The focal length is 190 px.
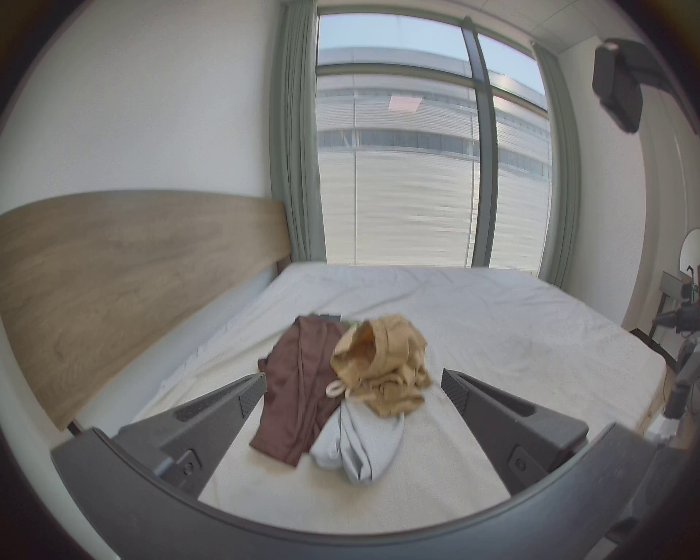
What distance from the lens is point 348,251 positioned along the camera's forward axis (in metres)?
1.533

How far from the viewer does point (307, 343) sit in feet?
1.522

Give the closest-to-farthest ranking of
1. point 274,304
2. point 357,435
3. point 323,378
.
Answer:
1. point 357,435
2. point 323,378
3. point 274,304

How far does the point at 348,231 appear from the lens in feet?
4.885

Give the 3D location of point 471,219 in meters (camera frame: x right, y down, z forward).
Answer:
(1.064, -0.538, 1.430)

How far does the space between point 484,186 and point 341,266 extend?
1.379m

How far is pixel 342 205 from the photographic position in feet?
4.703

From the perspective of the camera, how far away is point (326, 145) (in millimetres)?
1295

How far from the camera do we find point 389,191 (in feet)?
4.559

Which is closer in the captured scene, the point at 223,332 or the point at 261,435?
the point at 261,435

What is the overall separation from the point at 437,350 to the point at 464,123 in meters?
1.831

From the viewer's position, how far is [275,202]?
1168mm

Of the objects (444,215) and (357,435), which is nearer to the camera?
(357,435)

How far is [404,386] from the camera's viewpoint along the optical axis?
1.062 feet

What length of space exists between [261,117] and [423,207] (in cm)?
137.6

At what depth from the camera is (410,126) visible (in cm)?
121.3

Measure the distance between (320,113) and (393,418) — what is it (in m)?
1.884

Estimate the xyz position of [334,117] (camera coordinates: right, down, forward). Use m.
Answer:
(-0.119, -1.312, 1.220)

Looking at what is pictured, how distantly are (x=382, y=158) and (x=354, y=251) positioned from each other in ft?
2.578

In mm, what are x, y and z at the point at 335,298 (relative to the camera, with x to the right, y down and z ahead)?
(-64, 78, 843)

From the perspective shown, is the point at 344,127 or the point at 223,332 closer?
the point at 223,332

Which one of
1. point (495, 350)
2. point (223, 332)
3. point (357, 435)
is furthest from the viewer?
point (223, 332)

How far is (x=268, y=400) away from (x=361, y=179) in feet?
4.896
